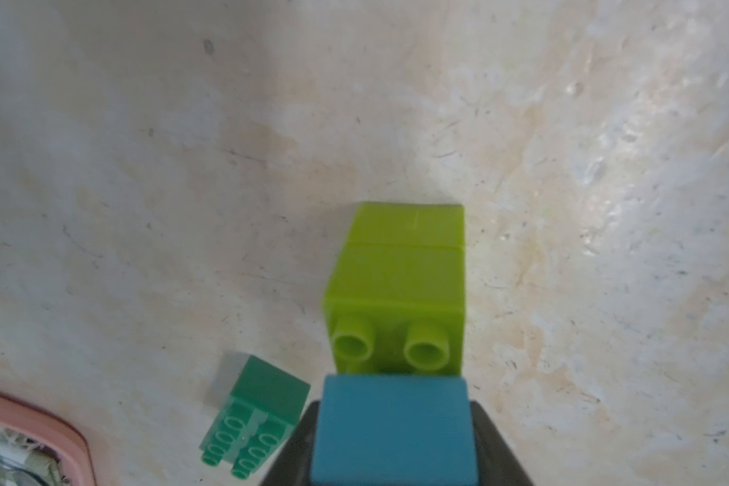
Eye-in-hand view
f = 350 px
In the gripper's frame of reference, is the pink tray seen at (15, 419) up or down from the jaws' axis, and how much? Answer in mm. It's 126 millimetres down in the gripper's frame.
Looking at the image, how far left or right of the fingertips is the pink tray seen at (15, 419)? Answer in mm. About 239 millimetres to the left.
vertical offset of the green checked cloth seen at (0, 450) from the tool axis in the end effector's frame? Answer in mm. The gripper should go 159 millimetres down.
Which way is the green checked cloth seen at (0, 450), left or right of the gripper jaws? Looks like left.
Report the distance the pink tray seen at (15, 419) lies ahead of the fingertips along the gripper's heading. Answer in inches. The pink tray seen at (15, 419): 3.3 inches.
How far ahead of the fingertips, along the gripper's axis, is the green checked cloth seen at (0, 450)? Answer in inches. I'd say 3.4 inches.
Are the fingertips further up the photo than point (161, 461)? Yes.
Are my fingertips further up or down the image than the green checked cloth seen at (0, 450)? In the image, the fingertips appear further up.
